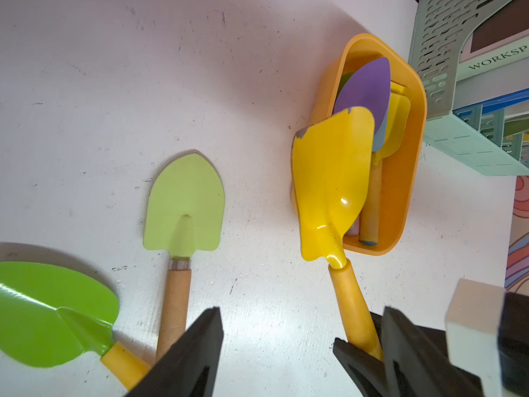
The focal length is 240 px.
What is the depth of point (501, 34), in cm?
31.0
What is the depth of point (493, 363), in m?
0.110
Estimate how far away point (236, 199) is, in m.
0.283
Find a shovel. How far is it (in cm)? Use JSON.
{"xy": [47, 312], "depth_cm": 19.9}
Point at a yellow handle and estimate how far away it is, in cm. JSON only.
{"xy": [360, 330], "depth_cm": 18.4}
